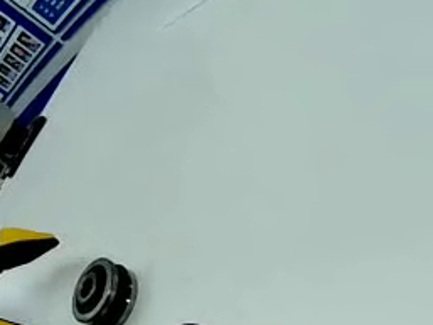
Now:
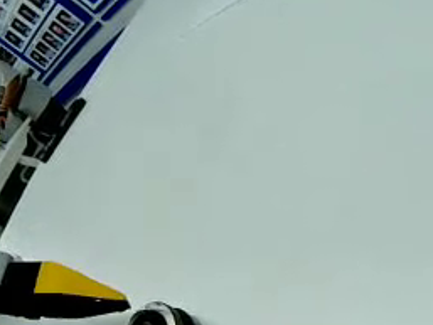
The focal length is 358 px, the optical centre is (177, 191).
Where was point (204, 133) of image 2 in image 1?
[141, 134]
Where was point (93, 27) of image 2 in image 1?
[53, 48]
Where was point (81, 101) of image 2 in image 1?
[43, 119]
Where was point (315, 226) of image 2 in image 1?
[214, 188]
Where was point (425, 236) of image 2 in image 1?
[289, 182]
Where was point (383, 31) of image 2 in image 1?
[279, 37]
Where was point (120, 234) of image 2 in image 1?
[76, 222]
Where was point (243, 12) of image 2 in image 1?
[179, 30]
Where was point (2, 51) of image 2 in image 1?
out of view
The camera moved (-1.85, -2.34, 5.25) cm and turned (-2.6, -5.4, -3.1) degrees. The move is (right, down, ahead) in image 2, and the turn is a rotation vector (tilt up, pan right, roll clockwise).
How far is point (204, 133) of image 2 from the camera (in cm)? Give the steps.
Match in image 1: (141, 134)
Lens distortion: small
With the camera's turn undone = (141, 134) rotated by (2.6, 5.4, 3.1) degrees = (178, 117)
Disparity in x = 178 − 204 = -26 px
Pixels from centre = 178 − 177 = 1 px
Depth = (focal length × move right − pixels from centre × move ahead) / disparity = (358 × (-1.85) − 1 × 5.25) / (-26) = (-662.3 − 5.25) / (-26) = -667.55 / (-26) = 25.7 cm
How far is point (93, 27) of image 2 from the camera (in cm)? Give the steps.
Match in image 1: (53, 48)
Lens distortion: too large to triangulate
Estimated depth ≈ 272.0 cm
